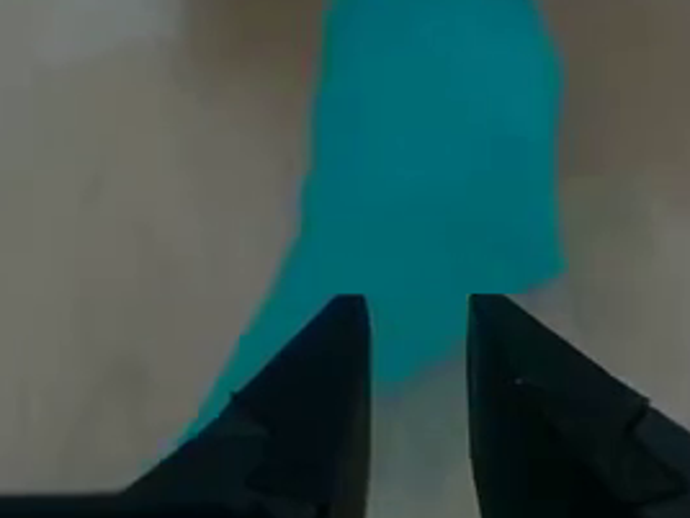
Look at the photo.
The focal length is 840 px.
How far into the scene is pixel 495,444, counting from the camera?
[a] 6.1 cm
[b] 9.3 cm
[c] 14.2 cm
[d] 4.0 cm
b
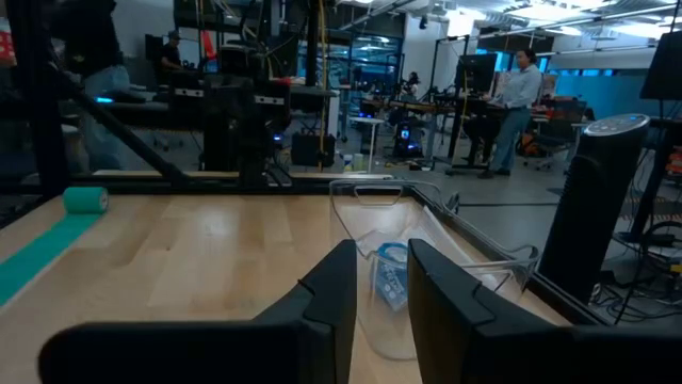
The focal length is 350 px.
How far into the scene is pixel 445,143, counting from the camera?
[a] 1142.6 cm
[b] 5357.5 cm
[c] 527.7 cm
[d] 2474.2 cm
c
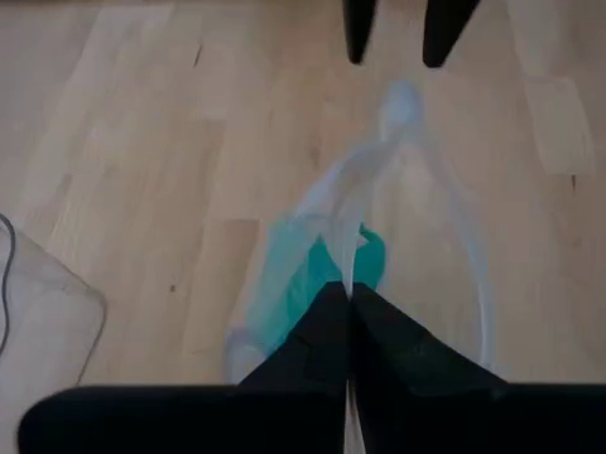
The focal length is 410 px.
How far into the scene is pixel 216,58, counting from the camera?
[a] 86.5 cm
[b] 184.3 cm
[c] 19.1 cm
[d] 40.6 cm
d
